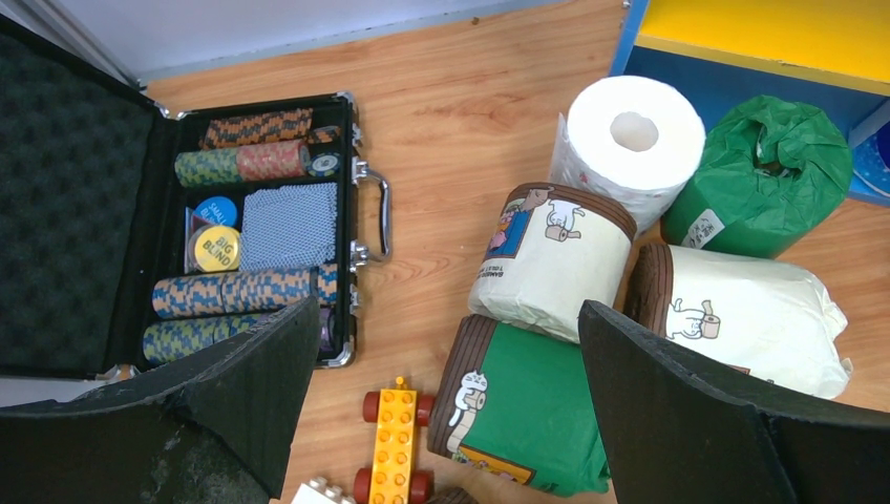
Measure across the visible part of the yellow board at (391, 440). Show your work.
Real size ≈ 3.1 cm
Edges: (376, 439), (413, 443)
Size in pixels = √((413 - 376)² + (443 - 439)²) = 37 px
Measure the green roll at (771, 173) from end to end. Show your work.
Real size ≈ 12.9 cm
Edges: (730, 252), (809, 105)
Size in pixels = √((809 - 730)² + (252 - 105)²) = 167 px
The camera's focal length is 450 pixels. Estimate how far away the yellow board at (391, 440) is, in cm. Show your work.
Depth = focal length × real size / size in pixels = 450 × 3.1 / 37 = 37.7 cm
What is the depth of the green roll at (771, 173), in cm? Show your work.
Depth = focal length × real size / size in pixels = 450 × 12.9 / 167 = 34.8 cm
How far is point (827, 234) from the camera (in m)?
0.44
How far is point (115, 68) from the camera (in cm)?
58.1
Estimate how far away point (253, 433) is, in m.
0.10
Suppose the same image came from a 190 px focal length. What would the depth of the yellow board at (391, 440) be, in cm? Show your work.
Depth = focal length × real size / size in pixels = 190 × 3.1 / 37 = 15.9 cm
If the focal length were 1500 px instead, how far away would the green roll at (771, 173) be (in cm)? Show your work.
Depth = focal length × real size / size in pixels = 1500 × 12.9 / 167 = 115.9 cm
